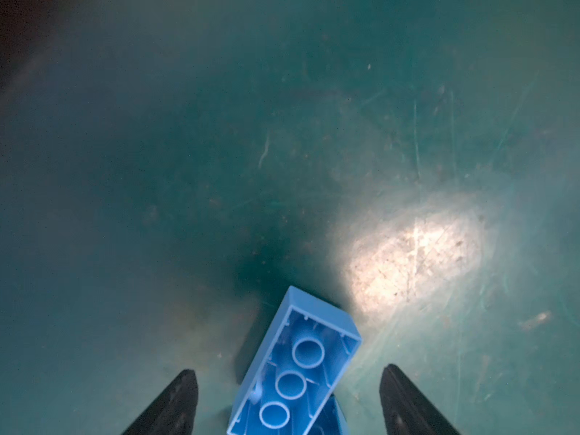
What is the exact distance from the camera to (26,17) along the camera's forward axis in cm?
9.8

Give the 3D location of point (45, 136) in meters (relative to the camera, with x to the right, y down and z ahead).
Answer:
(-0.105, -0.033, 0.105)

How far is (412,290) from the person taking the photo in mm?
116

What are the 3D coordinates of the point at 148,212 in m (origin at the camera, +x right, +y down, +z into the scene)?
(-0.065, -0.002, 0.110)

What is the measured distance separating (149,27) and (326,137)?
8.1 centimetres

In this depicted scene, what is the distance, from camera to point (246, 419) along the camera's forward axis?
4.37 inches

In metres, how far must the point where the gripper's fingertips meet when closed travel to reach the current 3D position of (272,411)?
0.031

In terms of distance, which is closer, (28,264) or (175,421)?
(175,421)

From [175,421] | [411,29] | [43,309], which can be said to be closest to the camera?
[175,421]

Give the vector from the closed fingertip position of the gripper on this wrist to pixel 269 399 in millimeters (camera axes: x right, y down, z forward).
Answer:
(-7, 19, 12)

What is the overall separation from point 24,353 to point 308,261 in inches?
6.13

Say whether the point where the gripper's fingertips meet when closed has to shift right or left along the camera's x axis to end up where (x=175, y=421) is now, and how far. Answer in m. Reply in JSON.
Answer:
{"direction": "left", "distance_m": 0.032}

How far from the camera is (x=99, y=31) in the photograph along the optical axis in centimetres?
9.8

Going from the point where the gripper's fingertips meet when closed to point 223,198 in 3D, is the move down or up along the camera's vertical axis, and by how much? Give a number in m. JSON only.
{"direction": "up", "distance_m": 0.063}

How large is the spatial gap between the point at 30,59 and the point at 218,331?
5.28 inches

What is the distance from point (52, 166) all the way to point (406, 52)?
0.156 metres

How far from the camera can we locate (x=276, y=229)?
0.111m

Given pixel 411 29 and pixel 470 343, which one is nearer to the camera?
pixel 411 29

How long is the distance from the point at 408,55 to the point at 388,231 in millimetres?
67

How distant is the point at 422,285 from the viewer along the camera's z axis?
0.115 meters

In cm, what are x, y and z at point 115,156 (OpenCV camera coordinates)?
(-7.6, -2.5, 10.6)

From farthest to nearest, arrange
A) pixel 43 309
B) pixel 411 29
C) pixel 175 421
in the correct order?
1. pixel 43 309
2. pixel 411 29
3. pixel 175 421

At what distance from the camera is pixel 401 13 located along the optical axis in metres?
0.097

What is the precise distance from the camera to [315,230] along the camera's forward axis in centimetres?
11.1

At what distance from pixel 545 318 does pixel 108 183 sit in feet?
0.703

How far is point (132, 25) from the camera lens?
0.098 m
